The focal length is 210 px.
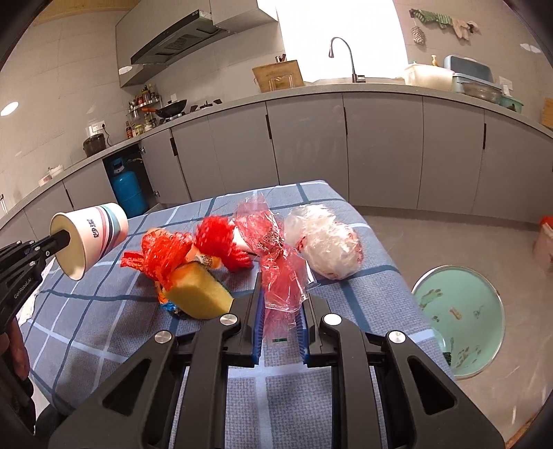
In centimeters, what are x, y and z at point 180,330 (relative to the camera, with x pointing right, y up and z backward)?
(-11.3, -12.1, -21.2)

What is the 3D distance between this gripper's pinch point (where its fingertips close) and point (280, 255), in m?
0.019

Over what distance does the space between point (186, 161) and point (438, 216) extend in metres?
1.800

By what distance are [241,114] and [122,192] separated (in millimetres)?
1308

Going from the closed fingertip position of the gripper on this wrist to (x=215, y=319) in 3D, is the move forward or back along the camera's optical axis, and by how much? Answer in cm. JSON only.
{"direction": "back", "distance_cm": 5.3}

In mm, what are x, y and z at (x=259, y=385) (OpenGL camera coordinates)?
(-15, -139, -148)

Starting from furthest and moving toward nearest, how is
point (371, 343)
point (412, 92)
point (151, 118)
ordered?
point (151, 118), point (412, 92), point (371, 343)

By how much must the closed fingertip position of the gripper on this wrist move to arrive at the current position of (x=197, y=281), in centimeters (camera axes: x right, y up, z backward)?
(-7.8, -1.6, -6.2)

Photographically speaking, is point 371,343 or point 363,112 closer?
point 371,343

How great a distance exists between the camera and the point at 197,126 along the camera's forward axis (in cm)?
128.7

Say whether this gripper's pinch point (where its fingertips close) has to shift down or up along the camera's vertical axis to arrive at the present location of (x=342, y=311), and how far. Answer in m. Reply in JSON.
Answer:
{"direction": "down", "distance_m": 0.053}

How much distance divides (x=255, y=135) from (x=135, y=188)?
4.258ft

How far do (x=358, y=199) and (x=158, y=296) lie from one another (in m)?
1.173

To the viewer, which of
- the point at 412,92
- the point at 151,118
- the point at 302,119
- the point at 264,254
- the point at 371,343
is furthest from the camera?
the point at 151,118

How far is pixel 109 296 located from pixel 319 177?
3.782ft

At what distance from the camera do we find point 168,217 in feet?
1.569

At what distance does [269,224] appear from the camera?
162mm

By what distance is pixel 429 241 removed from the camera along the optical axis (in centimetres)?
93.9

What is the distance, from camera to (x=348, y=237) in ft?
0.774

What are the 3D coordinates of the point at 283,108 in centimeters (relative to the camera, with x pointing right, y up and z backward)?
(3.4, 65.2, -104.3)

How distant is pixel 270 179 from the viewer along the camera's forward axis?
1.326 m

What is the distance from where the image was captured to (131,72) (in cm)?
137.4

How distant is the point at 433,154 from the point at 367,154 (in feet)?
1.252

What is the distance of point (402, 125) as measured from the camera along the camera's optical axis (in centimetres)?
85.5

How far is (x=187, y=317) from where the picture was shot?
228 mm

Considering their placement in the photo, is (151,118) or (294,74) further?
(151,118)

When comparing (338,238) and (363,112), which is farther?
(363,112)
